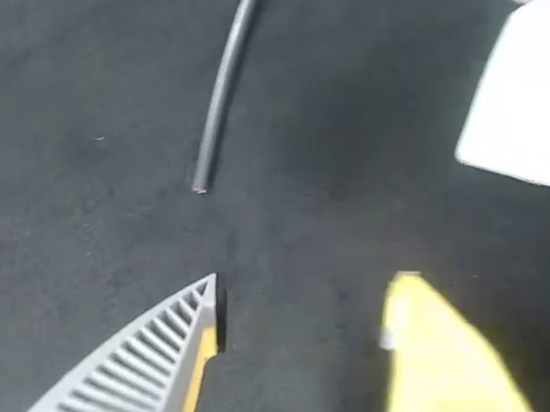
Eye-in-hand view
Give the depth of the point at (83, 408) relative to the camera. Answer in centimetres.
8.1
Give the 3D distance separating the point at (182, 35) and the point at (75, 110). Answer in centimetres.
4.5
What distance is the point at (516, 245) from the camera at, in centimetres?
17.0
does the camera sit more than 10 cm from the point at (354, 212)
Yes
